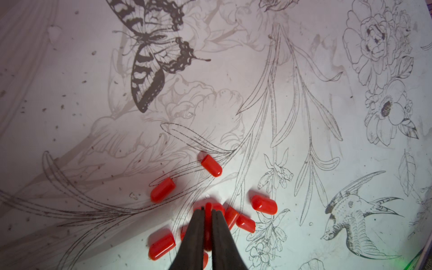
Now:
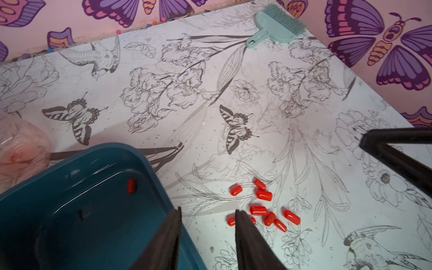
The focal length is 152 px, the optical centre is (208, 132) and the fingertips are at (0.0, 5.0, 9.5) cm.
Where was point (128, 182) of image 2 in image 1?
out of view
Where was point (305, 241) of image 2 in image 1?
[279, 228]
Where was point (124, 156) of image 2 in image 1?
out of view
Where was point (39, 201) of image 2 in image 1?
out of view
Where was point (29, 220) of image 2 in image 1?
out of view
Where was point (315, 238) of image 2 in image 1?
[293, 219]
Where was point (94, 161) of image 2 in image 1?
out of view
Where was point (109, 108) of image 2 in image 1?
out of view
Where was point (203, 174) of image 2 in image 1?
[77, 171]
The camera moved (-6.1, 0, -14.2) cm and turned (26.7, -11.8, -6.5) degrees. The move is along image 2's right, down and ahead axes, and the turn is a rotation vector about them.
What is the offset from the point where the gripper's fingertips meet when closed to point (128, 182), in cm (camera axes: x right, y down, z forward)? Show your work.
In image 1: out of view, so can't triangulate
Depth by eye: about 21.2 cm
Right of the camera: about -11.2 cm
Down from the camera: about 6.5 cm
Offset = (right, down, depth) - fingertips = (-11.2, 6.5, 21.2) - (0.0, 5.0, 9.5) = (-11.2, 1.5, 11.7) cm
Between the fingers? no
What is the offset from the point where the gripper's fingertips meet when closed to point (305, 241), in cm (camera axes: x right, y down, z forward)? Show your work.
In image 1: (279, 228)
Lens distortion: small
Without the rotation = (279, 228) rotated by (-26.7, 11.8, 6.5) degrees = (370, 453)
Disparity in y = 453 - 241 = 212 px
Pixels from centre = 453 - 132 = 321 px
Depth = (focal length * move down - pixels from centre * move ahead) / disparity = (152 * 0 - 321 * (-14.2)) / 212 = (0 - (-4558.2)) / 212 = 4558.2 / 212 = 21.5 cm
Right of the camera: about 13.9 cm
Down from the camera: about 14.5 cm
Offset = (right, down, depth) - fingertips = (13.9, 14.5, 21.5) - (0.0, 5.0, 9.5) = (13.9, 9.5, 12.0) cm
Between the fingers? no
